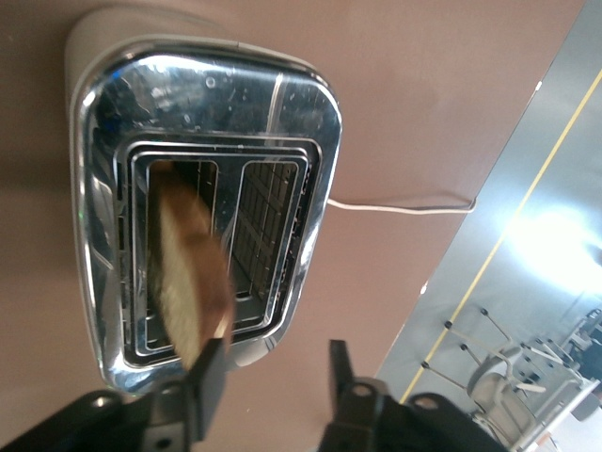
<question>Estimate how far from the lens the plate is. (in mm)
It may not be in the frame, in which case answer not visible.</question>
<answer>not visible</answer>
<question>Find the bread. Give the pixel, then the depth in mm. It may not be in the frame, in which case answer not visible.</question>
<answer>187,264, 196 millimeters</answer>
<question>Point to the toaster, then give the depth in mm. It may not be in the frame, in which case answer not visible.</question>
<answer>301,123, 215 millimeters</answer>
